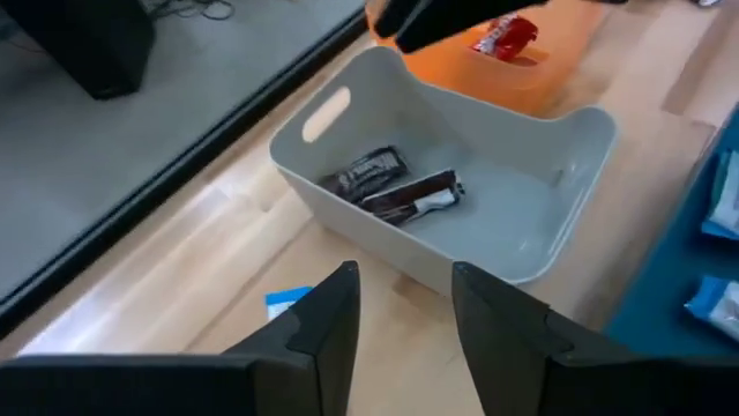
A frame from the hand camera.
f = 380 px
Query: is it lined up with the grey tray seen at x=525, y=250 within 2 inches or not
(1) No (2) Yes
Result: (1)
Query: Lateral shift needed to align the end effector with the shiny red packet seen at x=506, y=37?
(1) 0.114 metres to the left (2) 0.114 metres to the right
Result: (2)
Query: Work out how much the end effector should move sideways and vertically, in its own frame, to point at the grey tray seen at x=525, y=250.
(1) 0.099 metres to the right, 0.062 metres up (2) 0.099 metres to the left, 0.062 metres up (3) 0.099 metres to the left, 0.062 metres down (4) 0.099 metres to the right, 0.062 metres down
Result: (4)
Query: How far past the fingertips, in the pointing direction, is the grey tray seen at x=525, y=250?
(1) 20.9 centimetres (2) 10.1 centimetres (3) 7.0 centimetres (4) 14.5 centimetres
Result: (4)
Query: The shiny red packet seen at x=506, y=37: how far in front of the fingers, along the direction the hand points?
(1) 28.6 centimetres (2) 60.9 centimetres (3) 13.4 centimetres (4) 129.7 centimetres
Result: (1)
